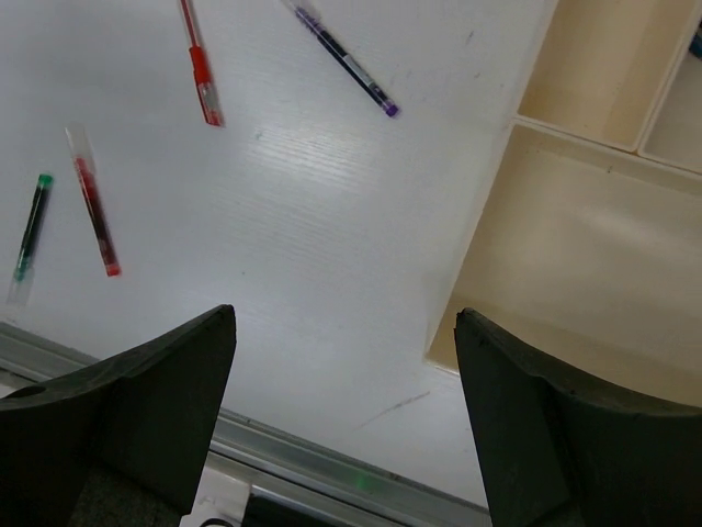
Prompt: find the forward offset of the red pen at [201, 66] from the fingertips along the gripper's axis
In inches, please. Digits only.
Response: 10.7

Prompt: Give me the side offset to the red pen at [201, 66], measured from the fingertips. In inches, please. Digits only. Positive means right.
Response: -5.1

